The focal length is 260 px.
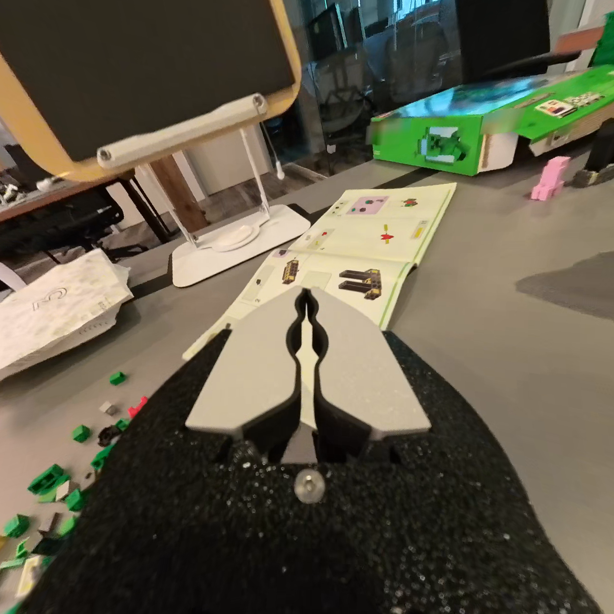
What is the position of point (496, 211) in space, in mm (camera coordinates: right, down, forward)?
(226, -114, 307)

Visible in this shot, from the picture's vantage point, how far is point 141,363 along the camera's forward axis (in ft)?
0.884

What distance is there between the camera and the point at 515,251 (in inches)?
9.80

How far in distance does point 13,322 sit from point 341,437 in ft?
1.476

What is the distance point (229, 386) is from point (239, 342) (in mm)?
19

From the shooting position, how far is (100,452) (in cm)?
19.4

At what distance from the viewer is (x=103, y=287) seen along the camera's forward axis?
0.325m

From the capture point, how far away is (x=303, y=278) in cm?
28.5

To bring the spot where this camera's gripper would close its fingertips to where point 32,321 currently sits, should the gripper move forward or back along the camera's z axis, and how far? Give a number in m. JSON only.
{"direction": "forward", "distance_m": 0.160}

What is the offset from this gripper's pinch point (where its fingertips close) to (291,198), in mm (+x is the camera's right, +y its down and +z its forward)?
(-31, -212, 381)

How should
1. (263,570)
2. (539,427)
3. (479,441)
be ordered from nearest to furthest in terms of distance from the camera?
(263,570), (479,441), (539,427)

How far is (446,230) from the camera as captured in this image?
304 millimetres

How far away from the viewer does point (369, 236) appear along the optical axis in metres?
0.335

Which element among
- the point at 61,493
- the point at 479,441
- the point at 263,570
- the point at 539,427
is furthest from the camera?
the point at 61,493

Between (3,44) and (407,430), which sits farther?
(3,44)

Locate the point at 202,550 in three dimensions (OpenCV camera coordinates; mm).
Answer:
(-17, 40, 42)

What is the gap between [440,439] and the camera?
0.062 m

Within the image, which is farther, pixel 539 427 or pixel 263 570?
pixel 539 427

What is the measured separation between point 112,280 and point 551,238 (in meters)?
0.501

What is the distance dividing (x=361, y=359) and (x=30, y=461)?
30.0 cm

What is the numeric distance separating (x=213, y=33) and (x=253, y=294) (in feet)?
0.996

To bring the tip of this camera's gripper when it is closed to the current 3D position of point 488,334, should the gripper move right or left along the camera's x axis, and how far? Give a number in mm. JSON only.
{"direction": "right", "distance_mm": 135}

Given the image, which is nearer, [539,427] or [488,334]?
[539,427]

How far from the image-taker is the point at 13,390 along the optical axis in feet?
0.955

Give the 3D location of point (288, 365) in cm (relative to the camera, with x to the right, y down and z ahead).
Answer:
(-0.6, 1.8, 8.1)

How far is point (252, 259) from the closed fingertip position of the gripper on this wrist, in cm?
25.3

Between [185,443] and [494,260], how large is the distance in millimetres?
291
